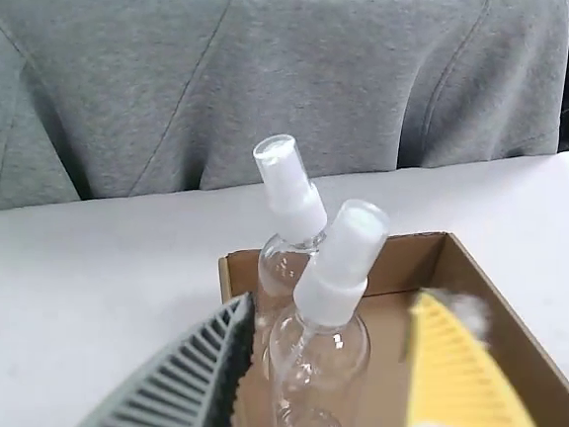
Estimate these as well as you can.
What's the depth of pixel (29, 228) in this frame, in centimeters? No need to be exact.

Roughly 38 cm.

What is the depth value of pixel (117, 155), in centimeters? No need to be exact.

Roughly 40 cm.

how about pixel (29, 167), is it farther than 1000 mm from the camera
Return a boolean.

False

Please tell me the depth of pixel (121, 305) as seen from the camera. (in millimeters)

Roughly 309 mm.

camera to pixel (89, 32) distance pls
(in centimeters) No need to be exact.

Roughly 34 cm.

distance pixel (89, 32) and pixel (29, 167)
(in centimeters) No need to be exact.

Roughly 13 cm.

